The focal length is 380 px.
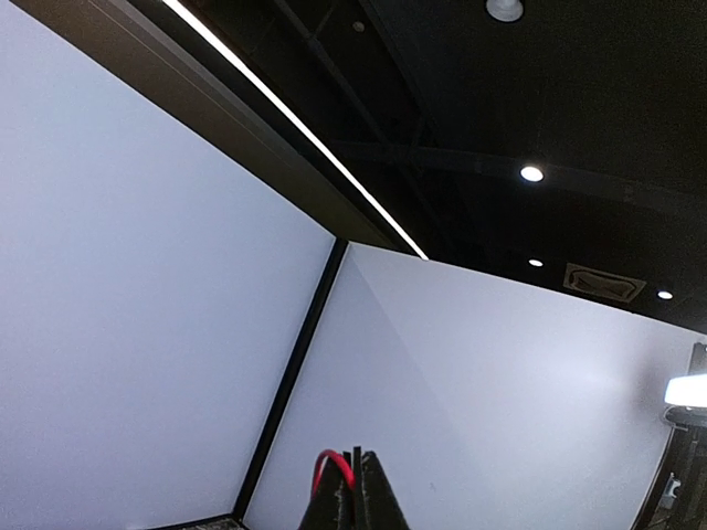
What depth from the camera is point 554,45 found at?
1703 mm

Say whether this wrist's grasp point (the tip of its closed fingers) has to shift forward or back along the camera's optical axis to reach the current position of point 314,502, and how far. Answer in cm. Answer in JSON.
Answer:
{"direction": "back", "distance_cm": 2.4}

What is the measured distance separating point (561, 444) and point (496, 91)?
2.30 metres

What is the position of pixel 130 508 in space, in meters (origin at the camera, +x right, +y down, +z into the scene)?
(-0.517, 0.586, 0.689)

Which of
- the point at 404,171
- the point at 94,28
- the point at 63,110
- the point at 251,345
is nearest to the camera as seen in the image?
the point at 63,110

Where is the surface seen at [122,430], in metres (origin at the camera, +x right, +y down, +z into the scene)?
(-0.473, 0.348, 0.661)

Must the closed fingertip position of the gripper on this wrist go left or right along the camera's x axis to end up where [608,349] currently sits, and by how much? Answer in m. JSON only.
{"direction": "right", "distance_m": 0.592}

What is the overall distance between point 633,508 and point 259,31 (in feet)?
10.28

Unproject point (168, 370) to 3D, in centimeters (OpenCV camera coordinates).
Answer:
(-38.4, 22.7, 74.9)

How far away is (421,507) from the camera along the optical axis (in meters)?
0.79

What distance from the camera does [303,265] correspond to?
1.05m

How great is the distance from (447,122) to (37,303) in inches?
114.15

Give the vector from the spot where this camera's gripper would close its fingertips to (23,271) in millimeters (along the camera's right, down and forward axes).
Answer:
(-521, -47, 369)

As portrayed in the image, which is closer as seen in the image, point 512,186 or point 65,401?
point 65,401

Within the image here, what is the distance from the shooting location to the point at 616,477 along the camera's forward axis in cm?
59.5

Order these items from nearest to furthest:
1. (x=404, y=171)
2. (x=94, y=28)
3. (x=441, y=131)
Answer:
(x=94, y=28) < (x=441, y=131) < (x=404, y=171)

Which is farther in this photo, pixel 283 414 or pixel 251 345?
pixel 283 414

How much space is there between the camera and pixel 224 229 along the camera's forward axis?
804 mm

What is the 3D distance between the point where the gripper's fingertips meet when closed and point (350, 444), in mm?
950

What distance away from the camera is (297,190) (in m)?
3.61

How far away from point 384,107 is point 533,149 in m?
1.22

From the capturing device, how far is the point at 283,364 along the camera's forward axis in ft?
3.54

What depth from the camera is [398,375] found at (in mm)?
943

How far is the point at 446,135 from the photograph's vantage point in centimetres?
290.6

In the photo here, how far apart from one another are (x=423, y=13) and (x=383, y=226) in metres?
2.79

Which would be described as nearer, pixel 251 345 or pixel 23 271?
pixel 23 271

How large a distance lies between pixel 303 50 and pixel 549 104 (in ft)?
5.93
